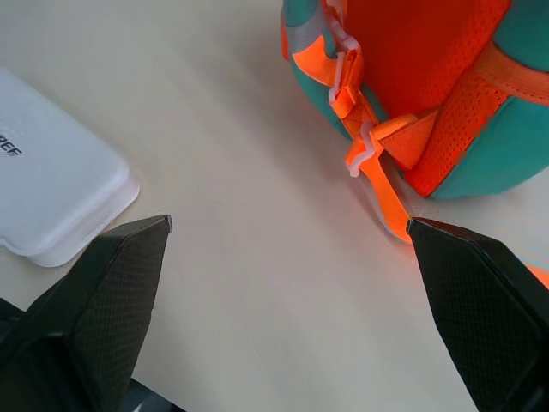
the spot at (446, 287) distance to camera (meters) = 0.080
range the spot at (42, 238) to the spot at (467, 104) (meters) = 0.218
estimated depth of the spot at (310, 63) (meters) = 0.191
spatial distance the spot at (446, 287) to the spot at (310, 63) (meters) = 0.151
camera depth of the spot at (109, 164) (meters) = 0.199
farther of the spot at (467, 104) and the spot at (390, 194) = spot at (390, 194)
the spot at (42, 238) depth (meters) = 0.177
